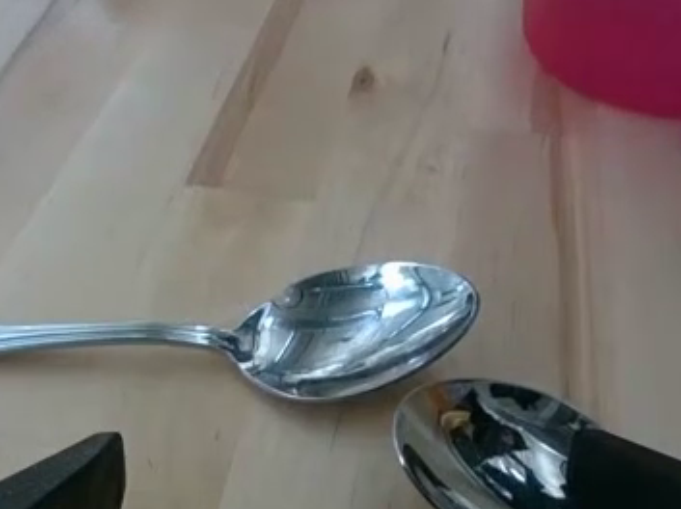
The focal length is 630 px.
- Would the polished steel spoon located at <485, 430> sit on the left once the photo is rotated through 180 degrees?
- Yes
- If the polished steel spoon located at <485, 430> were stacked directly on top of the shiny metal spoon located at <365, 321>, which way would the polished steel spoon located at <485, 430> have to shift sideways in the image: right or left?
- Left
